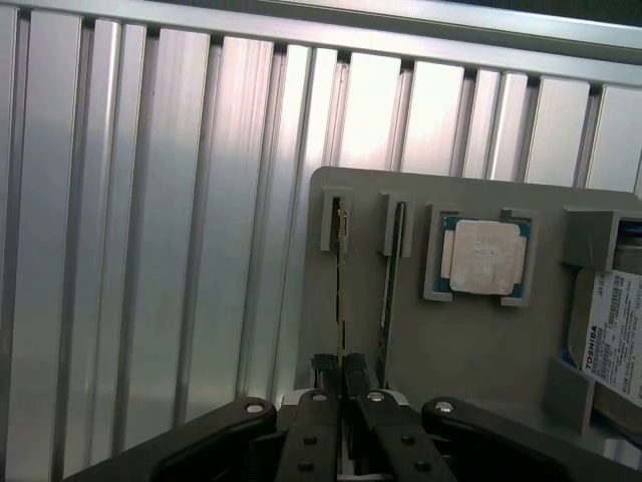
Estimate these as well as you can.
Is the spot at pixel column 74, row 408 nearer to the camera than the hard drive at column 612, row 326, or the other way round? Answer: hard drive at column 612, row 326
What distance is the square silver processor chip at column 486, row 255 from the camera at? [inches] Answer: 9.1
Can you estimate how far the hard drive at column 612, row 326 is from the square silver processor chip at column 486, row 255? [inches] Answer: 2.9
